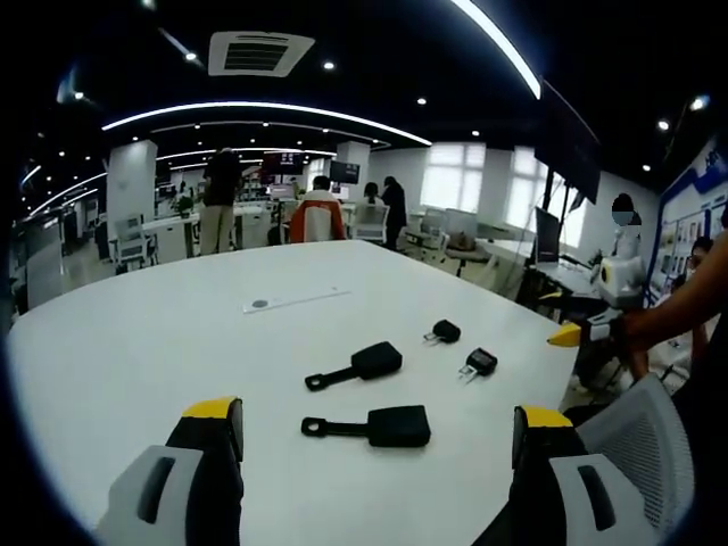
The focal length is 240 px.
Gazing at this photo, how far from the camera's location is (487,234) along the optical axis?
4463mm

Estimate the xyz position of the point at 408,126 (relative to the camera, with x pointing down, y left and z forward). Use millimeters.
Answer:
(-3978, -812, 4653)

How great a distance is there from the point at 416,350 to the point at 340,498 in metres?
0.32

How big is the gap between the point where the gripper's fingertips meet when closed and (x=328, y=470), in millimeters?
178

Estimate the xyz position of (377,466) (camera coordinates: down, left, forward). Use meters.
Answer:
(0.196, -0.003, 0.228)

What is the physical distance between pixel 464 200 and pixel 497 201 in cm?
80.6

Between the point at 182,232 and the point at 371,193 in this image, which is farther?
the point at 371,193

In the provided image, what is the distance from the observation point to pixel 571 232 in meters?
3.28

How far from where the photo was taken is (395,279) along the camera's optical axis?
83.9 cm

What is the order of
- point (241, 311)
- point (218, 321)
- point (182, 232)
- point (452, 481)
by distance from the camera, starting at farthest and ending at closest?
point (182, 232), point (241, 311), point (218, 321), point (452, 481)

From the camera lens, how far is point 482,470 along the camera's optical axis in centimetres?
21.9

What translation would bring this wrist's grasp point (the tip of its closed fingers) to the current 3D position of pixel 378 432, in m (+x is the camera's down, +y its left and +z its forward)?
(0.102, -0.001, 0.136)

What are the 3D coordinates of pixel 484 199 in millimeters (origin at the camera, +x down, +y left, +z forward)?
(-2104, -2398, 4619)

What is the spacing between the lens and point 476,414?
0.31 meters

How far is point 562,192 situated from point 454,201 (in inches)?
101.04

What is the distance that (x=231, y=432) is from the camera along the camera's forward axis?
0.07 m

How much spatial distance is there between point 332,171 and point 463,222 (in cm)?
252.4

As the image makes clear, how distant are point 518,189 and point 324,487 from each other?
5438mm

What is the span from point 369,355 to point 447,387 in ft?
0.46

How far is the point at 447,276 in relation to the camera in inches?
37.15

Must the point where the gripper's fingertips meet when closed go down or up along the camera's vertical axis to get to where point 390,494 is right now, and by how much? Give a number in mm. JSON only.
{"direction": "down", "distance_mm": 153}

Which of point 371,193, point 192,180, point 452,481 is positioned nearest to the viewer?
point 452,481

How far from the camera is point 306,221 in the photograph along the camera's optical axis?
2.50 m

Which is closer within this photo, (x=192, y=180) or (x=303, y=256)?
(x=303, y=256)

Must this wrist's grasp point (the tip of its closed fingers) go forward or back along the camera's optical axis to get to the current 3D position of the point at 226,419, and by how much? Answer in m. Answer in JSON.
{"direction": "back", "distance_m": 0.043}

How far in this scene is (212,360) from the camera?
34.6cm

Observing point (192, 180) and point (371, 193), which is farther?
point (192, 180)
